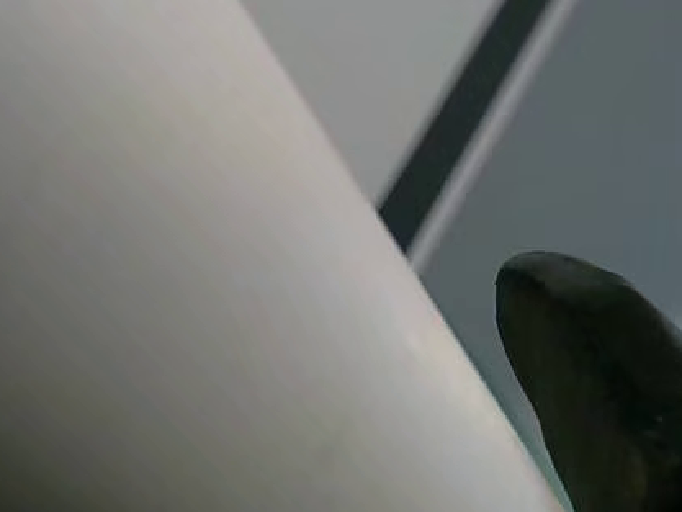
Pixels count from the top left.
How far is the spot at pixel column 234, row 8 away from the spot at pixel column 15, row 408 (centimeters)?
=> It's about 4.0 centimeters.
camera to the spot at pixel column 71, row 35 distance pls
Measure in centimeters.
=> 4.8 centimeters.
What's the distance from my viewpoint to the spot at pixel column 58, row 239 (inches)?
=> 1.9 inches.
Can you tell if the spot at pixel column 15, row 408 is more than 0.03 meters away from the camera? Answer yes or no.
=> yes
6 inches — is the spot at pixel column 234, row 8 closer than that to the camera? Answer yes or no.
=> yes
